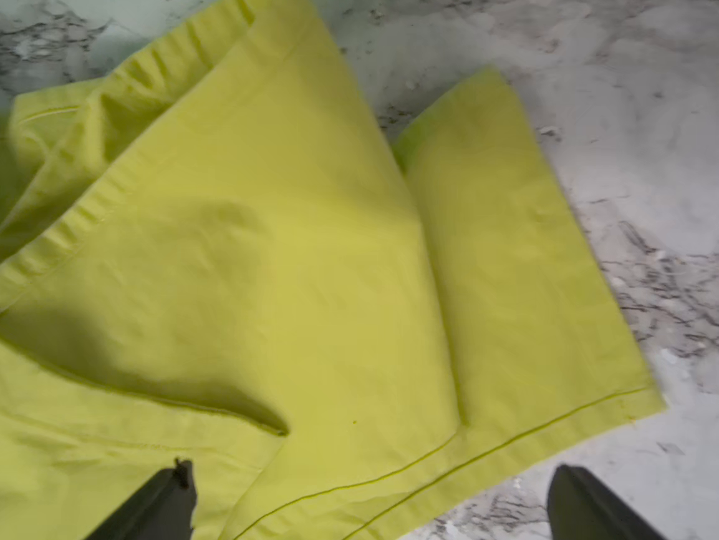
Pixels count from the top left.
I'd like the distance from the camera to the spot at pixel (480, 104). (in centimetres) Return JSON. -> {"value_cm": 20.2}
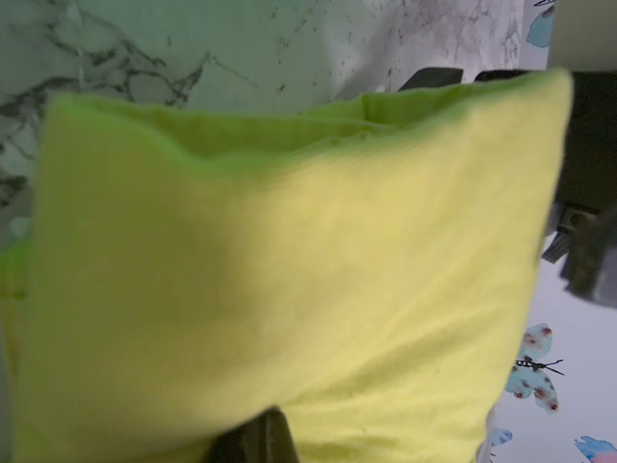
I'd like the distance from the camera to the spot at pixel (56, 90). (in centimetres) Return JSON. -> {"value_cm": 6.7}
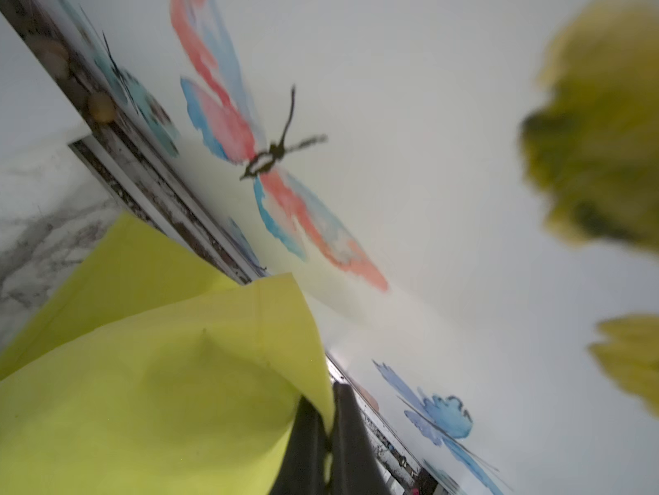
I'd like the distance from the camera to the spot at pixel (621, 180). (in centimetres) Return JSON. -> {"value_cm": 4.8}
